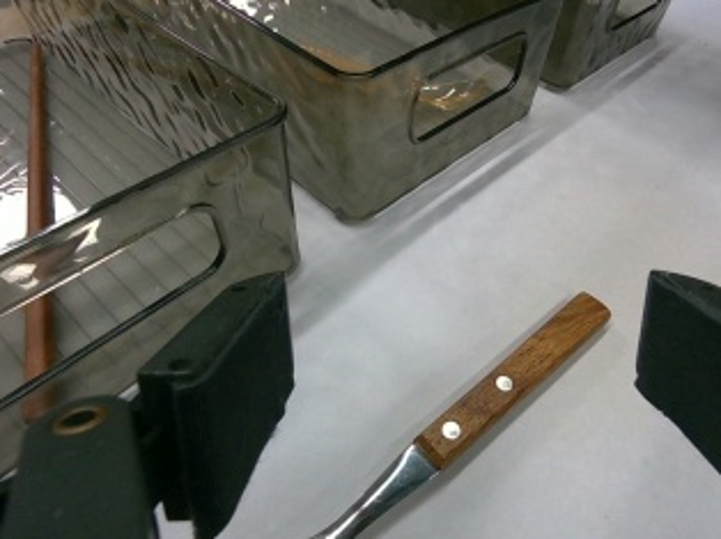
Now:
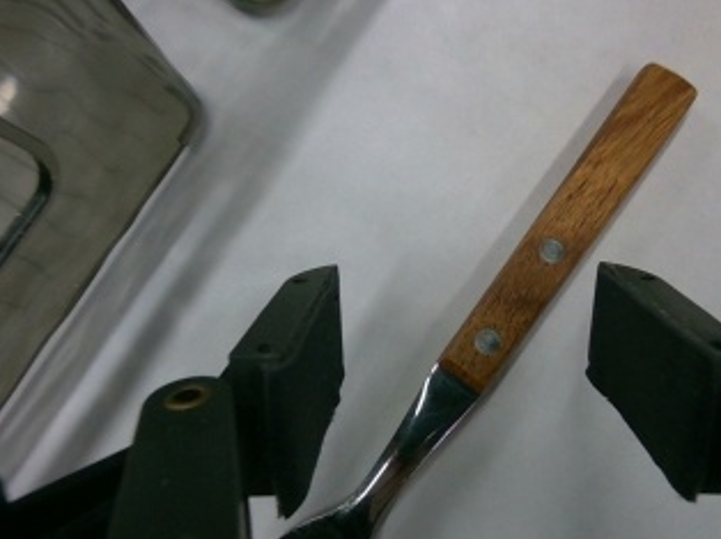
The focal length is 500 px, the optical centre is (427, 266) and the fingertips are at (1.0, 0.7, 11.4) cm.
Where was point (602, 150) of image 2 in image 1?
[546, 332]
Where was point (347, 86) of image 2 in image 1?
[391, 270]
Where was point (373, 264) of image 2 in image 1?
[382, 376]
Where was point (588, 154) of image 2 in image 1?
[537, 333]
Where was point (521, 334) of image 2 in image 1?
[476, 431]
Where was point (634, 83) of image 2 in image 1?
[572, 300]
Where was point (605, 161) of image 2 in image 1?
[546, 338]
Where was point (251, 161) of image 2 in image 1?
[319, 299]
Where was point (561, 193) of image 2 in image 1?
[516, 352]
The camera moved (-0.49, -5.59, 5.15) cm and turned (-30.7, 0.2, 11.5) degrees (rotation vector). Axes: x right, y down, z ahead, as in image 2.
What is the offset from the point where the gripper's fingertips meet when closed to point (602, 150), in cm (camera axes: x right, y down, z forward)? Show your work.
Same point in image 1: (546, 332)
Lens distortion: small
Without the rotation = (546, 332) rotated by (30.7, -0.2, -11.5) degrees = (538, 25)
Parallax in y = 25 - 150 = -125 px
Pixels from centre = 25 - 266 = -241 px
Depth = (focal length * move down - pixels from centre * move ahead) / parallax = (500 * (-5.59) - (-241) * 5.15) / (-125) = (-2795 - (-1241.15)) / (-125) = -1553.85 / (-125) = 12.4 cm
Right of the camera = (x - centre x) * depth / focal length = (602 - 427) * 12.4 / 500 = 4.3 cm
Down from the camera = (y - centre y) * depth / focal length = (150 - 266) * 12.4 / 500 = -2.9 cm
From the fingertips = (right, down, depth) - fingertips = (4.3, -2.9, 12.4) - (1.0, 0.7, 11.4) = (3.3, -3.6, 1.0) cm
Would the fingertips close on that exact spot? no
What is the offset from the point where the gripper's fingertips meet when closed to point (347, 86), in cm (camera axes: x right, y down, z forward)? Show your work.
Same point in image 1: (391, 270)
Lens distortion: small
Without the rotation = (391, 270) rotated by (30.7, -0.2, -11.5) degrees = (355, -14)
Parallax in y = -14 - 86 = -100 px
Pixels from centre = -14 - 266 = -280 px
Depth = (focal length * move down - pixels from centre * move ahead) / parallax = (500 * (-5.59) - (-280) * 5.15) / (-100) = (-2795 - (-1442)) / (-100) = -1353 / (-100) = 13.5 cm
Right of the camera = (x - centre x) * depth / focal length = (347 - 427) * 13.5 / 500 = -2.2 cm
Down from the camera = (y - centre y) * depth / focal length = (86 - 266) * 13.5 / 500 = -4.9 cm
From the fingertips = (right, down, depth) - fingertips = (-2.2, -4.9, 13.5) - (1.0, 0.7, 11.4) = (-3.2, -5.6, 2.1) cm
Would the fingertips close on that exact spot? no
